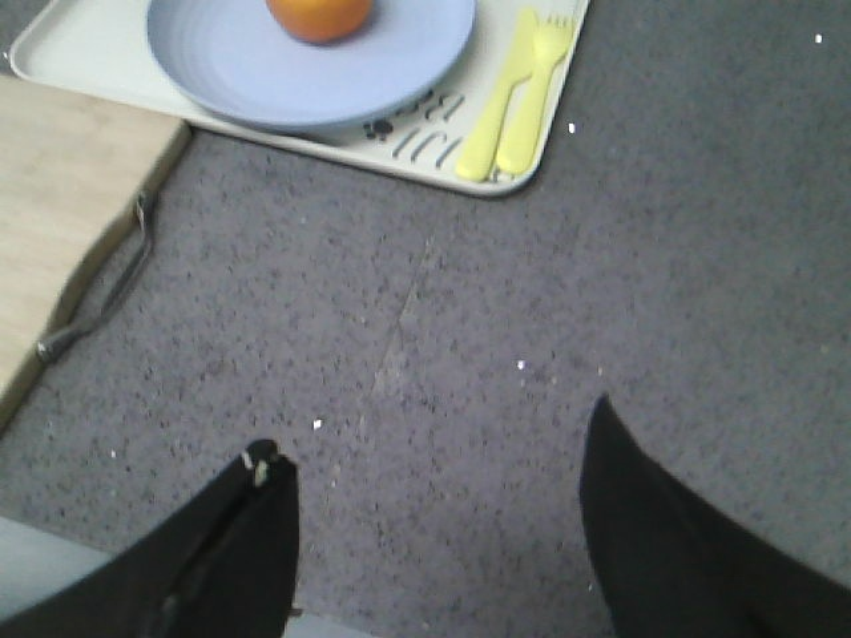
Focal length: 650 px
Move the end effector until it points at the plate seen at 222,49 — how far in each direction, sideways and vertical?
left by 0.148 metres and up by 0.075 metres

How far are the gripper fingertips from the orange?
about 0.392 metres

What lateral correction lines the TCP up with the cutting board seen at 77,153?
left by 0.218 metres

